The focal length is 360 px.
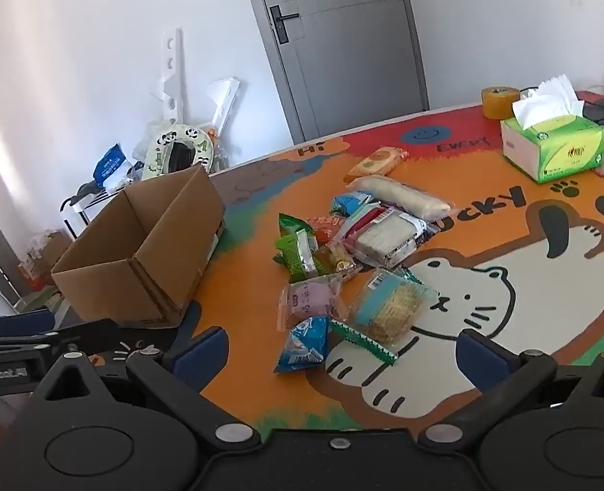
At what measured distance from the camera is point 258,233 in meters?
0.48

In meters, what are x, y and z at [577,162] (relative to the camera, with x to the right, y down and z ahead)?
(0.356, -0.111, 0.356)

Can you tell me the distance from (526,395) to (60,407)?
10.0cm

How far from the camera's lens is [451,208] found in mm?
367

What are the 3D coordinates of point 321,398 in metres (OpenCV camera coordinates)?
(0.013, 0.116, 0.254)

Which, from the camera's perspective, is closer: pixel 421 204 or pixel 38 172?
pixel 421 204

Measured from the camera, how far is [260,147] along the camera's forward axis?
83.12 inches

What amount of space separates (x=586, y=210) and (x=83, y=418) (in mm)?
455

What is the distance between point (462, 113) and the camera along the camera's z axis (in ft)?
2.10

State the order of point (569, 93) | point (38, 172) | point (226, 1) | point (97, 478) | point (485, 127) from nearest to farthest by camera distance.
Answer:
1. point (97, 478)
2. point (569, 93)
3. point (485, 127)
4. point (226, 1)
5. point (38, 172)

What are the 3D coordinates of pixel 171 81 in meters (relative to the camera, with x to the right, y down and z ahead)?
(-0.747, -0.904, 1.761)

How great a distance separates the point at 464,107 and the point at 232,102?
4.728 feet

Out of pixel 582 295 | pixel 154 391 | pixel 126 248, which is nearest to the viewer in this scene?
pixel 154 391

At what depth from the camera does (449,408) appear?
0.21m

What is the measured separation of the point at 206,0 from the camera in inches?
62.70

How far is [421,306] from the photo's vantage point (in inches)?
11.63

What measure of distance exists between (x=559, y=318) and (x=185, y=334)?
35.6 cm

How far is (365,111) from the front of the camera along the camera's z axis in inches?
80.18

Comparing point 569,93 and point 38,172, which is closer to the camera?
point 569,93

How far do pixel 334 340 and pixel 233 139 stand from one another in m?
1.97

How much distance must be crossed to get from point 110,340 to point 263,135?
2025 mm

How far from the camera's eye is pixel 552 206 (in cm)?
33.8

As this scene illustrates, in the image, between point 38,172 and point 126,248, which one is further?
point 38,172
